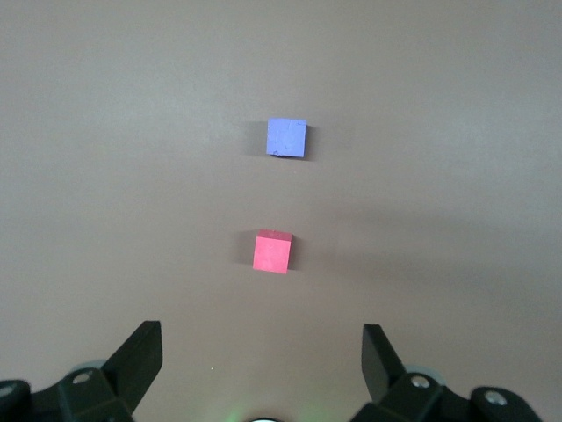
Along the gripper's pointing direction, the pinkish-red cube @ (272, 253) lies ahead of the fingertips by 42.3 centimeters.
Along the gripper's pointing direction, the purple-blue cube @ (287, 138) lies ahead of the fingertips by 40.5 centimeters.
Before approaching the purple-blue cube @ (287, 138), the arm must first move 1.6 centimeters right and 15.1 centimeters up.
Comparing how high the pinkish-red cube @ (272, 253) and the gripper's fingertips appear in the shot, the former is higher.
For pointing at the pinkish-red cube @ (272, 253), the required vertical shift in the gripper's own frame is down.
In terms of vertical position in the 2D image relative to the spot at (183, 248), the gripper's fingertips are further down.
